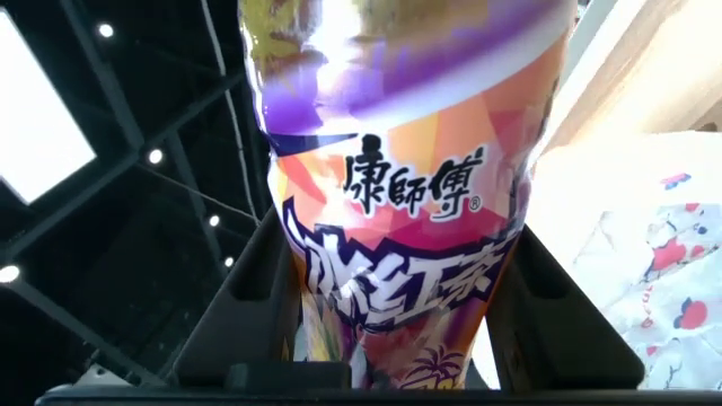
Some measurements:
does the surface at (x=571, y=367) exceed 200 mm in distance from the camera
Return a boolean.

false

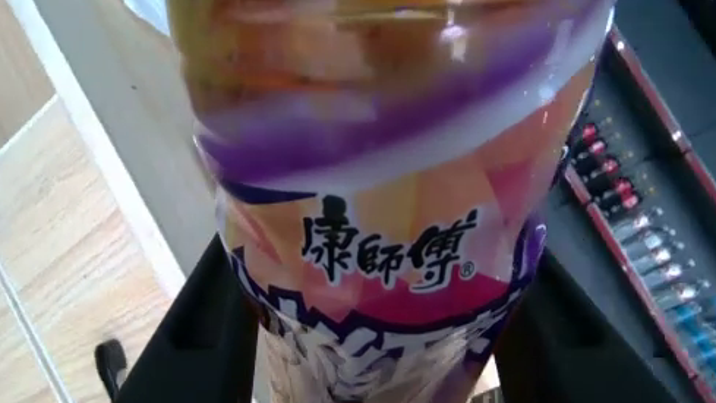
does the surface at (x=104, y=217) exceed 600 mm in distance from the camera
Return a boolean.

false

